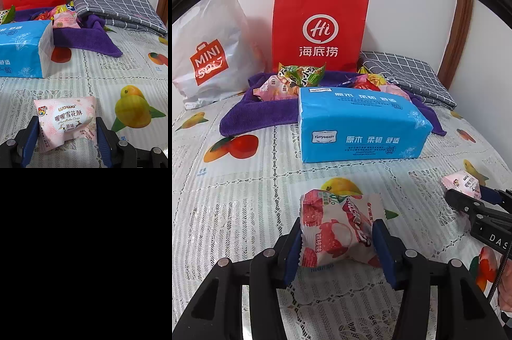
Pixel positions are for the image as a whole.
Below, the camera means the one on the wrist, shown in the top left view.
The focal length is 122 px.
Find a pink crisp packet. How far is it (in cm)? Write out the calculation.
Pixel: (68, 122)
Edges: (39, 126), (95, 120)
Apparent size = √((95 − 39)² + (126 − 120)²) = 56 px
Physical size ≈ 4.9 cm
Distance = focal length × physical size ÷ apparent size = 122 × 4.9 ÷ 56 = 10.7 cm
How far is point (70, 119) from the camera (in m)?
0.101
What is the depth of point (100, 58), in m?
0.198
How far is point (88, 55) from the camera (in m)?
0.204
